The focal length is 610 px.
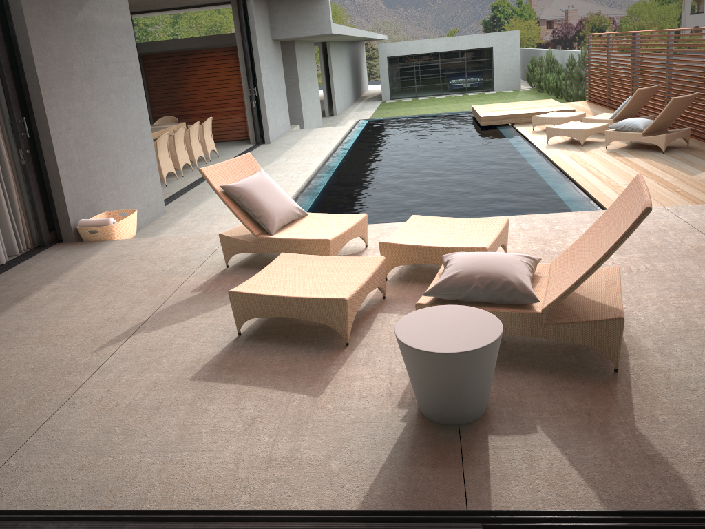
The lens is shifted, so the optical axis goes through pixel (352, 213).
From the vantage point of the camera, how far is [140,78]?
7848 millimetres

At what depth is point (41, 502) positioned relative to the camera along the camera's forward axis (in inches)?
95.2

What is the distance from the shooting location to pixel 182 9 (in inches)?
567

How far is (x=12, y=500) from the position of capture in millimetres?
2448

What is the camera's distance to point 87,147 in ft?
21.5

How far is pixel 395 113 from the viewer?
79.1 ft

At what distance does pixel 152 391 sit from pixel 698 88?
981cm

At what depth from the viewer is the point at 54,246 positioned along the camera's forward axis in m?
6.12

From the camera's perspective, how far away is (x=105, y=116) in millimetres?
6946

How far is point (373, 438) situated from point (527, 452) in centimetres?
64

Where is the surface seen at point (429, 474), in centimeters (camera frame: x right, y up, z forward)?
(30, -101, 236)

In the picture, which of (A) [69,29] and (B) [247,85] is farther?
(B) [247,85]

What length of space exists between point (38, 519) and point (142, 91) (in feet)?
21.0

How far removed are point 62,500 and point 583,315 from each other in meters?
2.44

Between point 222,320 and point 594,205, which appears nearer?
point 222,320

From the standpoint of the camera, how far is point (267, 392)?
305 cm

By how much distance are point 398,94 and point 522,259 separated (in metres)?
27.9

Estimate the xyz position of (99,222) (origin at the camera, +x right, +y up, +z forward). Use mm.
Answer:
(-2556, -88, 6145)

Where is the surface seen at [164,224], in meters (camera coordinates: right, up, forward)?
(-2.40, -0.14, 7.79)

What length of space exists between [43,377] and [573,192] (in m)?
6.08

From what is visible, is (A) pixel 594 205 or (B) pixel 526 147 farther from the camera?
(B) pixel 526 147

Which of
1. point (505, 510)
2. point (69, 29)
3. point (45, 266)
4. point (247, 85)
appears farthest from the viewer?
point (247, 85)

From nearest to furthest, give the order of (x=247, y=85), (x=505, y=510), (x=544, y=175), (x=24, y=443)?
(x=505, y=510)
(x=24, y=443)
(x=544, y=175)
(x=247, y=85)
